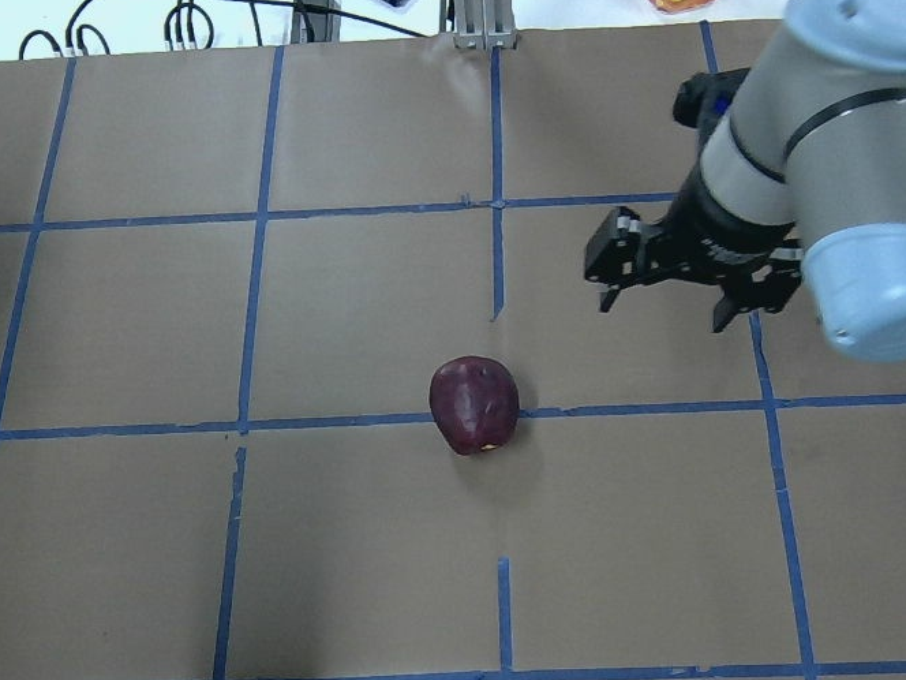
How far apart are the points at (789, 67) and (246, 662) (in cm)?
61.1
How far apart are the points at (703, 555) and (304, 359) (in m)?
0.414
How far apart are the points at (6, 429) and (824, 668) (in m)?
0.768
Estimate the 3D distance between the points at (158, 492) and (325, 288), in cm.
25.5
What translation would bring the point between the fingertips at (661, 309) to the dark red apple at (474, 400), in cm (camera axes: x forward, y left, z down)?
7.4, 14.6, 6.9
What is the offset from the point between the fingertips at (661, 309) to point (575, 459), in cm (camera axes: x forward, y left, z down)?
12.0, 5.5, 12.1
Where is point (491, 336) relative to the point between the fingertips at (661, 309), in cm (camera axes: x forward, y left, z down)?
17.4, 13.0, 0.4
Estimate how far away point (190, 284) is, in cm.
96.5
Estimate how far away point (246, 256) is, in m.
0.977
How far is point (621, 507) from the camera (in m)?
0.838
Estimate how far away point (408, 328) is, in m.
0.934
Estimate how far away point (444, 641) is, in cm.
80.1
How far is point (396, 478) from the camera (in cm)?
86.7
